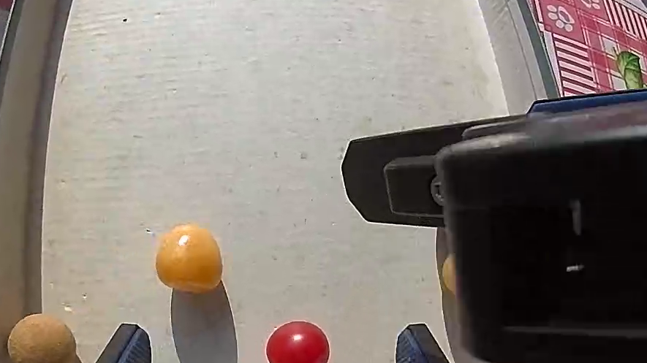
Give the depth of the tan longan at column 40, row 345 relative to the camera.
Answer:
13.1 cm
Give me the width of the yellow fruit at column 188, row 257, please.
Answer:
2.1 cm
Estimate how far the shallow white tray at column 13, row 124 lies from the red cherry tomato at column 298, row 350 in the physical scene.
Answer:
13.0 cm
